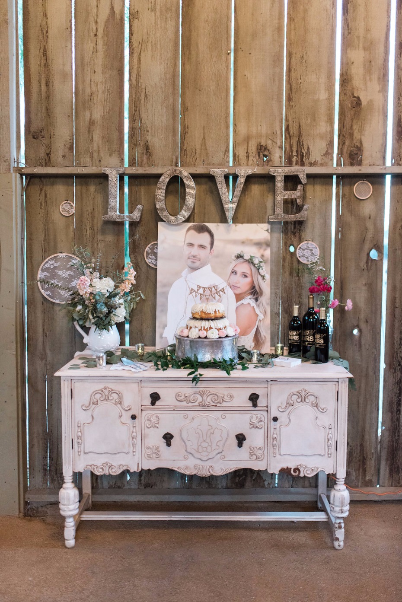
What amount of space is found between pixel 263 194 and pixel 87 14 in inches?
59.9

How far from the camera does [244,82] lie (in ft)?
8.49

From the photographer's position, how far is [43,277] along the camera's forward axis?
263 cm

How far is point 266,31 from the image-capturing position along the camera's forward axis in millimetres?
2559

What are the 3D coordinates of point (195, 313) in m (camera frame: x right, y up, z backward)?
(-0.03, -0.07, -2.27)

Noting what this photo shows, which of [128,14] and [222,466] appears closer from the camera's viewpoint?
[222,466]

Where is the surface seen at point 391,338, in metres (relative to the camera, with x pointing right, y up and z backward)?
(1.20, -0.24, -2.68)

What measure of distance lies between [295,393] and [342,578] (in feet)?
2.93

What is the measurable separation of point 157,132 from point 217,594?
98.2 inches

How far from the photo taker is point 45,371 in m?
2.68

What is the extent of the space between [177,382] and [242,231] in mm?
1026

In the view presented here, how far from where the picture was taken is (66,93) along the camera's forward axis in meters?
2.60

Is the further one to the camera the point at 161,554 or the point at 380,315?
the point at 380,315

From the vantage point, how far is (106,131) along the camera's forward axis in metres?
2.61

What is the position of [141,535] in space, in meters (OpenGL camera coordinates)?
(-0.33, -1.31, -2.37)

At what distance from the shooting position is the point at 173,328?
260 centimetres

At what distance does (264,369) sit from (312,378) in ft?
0.80

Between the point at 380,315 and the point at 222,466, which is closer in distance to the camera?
the point at 222,466

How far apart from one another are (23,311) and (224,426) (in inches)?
56.5

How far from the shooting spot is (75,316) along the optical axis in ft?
7.77

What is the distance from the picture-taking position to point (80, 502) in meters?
2.50
